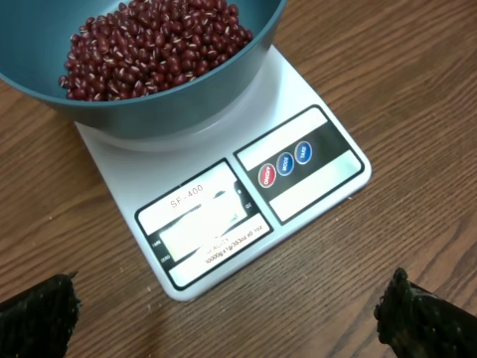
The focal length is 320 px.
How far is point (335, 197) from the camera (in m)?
0.204
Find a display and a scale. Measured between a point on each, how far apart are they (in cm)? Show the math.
Display: at (201, 223), depth: about 19.8 cm
Scale: at (219, 187), depth: about 20.4 cm
Difference in the image plane: about 2.4 cm
Depth difference = 20.4 - 19.8 = 0.6 cm
Straight-line distance = sqrt(difference in the image plane^2 + depth difference^2) = sqrt(2.4^2 + 0.6^2) = 2.5 cm
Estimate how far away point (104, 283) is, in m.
0.205
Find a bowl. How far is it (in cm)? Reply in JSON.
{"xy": [20, 30], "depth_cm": 18.7}
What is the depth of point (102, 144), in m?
0.218
